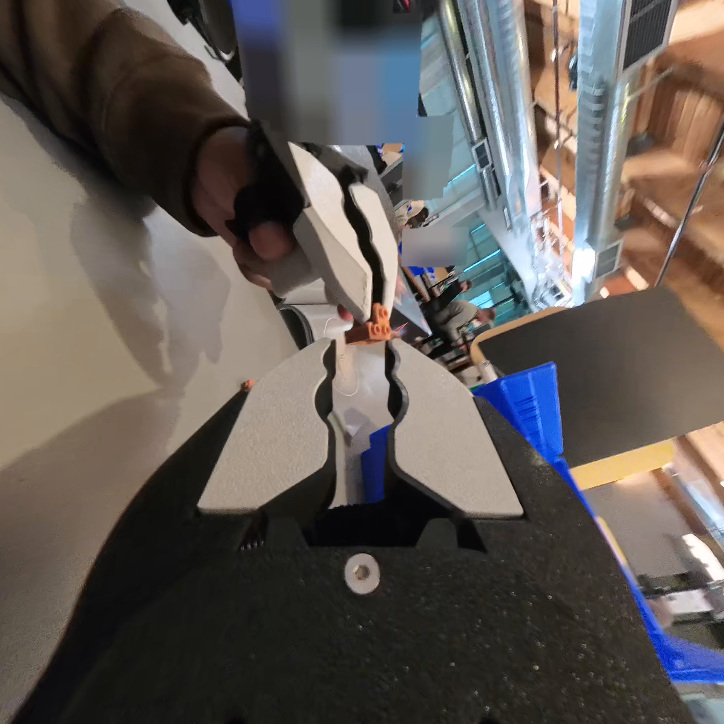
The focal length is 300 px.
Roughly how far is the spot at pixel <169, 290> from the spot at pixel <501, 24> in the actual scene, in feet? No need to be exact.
18 feet
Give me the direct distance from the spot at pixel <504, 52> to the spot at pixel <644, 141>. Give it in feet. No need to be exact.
7 feet
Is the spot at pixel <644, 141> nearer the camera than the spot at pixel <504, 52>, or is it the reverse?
the spot at pixel <644, 141>
